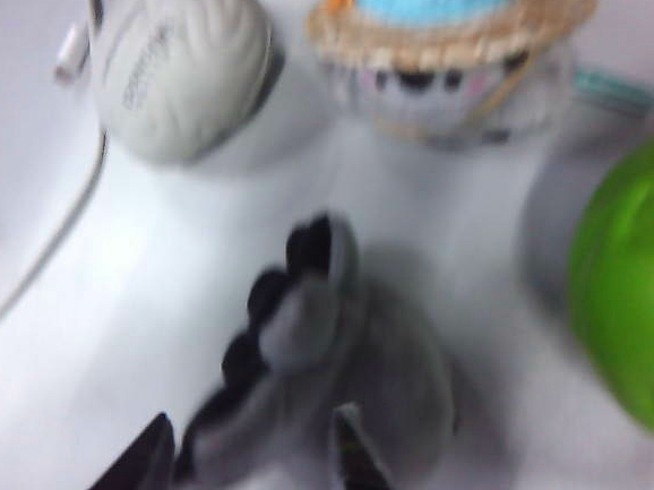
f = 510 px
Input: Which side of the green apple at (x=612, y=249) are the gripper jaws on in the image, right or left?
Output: left
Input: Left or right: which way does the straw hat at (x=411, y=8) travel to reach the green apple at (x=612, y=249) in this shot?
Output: right
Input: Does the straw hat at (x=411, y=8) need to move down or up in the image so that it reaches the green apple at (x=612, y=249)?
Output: down
